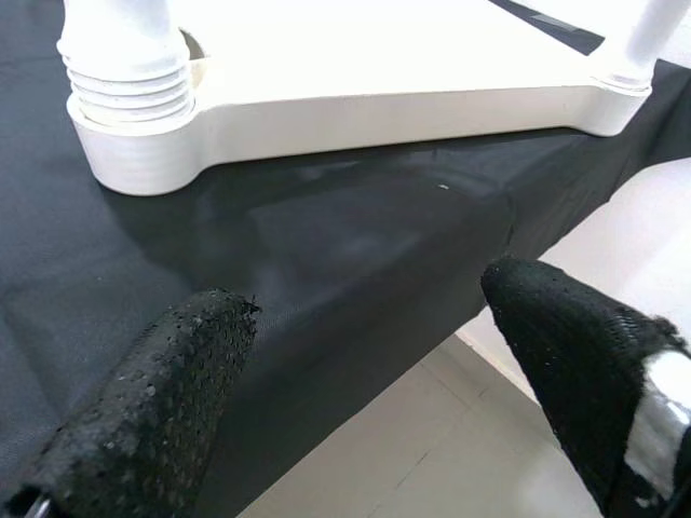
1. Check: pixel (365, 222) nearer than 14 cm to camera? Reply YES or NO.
NO.
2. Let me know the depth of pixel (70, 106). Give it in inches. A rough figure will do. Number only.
7
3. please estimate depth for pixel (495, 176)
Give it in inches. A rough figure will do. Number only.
11
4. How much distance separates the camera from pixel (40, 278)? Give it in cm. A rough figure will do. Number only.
17
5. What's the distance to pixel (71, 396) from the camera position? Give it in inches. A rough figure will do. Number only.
5
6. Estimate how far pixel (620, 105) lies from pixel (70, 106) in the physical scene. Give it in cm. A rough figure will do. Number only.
37
